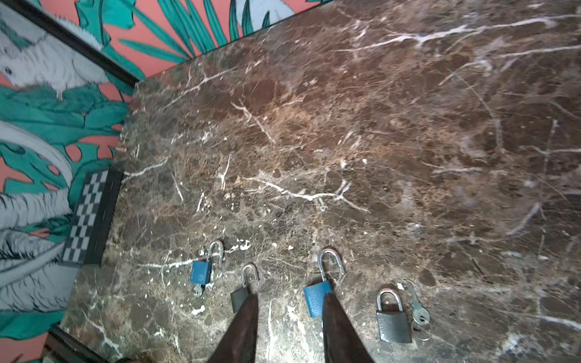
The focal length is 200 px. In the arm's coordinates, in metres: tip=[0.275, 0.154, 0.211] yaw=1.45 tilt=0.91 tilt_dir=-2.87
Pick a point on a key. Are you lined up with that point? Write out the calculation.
Key: at (420, 314)
Where the gripper would land if lowered straight down: (353, 280)
Error right in the image ~ 0.070 m
Error up in the image ~ -0.032 m
Image right, in the arm's axes = (cos(yaw), sin(yaw)) = (cos(1.45), sin(1.45)) = (0.121, 0.993)
Image up, in the arm's axes = (-sin(yaw), cos(yaw)) = (-0.993, 0.121)
Move = error right * image right + error up * image up = 0.070 * (0.121, 0.993) + (-0.032) * (-0.993, 0.121) = (0.040, 0.066) m
Goal = tip + move = (0.275, 0.154) + (0.040, 0.066) = (0.315, 0.220) m
Length of the move = sqrt(0.040**2 + 0.066**2) = 0.077 m
Lined up (within 0.02 m)? 0.077 >= 0.02, so no
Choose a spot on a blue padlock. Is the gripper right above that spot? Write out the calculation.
Blue padlock: at (315, 292)
Where the gripper would land if lowered straight down: (353, 280)
Error right in the image ~ -0.047 m
Error up in the image ~ -0.015 m
Image right, in the arm's axes = (cos(yaw), sin(yaw)) = (cos(1.45), sin(1.45)) = (0.121, 0.993)
Image up, in the arm's axes = (-sin(yaw), cos(yaw)) = (-0.993, 0.121)
Move = error right * image right + error up * image up = -0.047 * (0.121, 0.993) + (-0.015) * (-0.993, 0.121) = (0.009, -0.048) m
Goal = tip + move = (0.275, 0.154) + (0.009, -0.048) = (0.284, 0.106) m
Length of the move = sqrt(0.009**2 + (-0.048)**2) = 0.049 m
Lined up (within 0.02 m)? 0.049 >= 0.02, so no
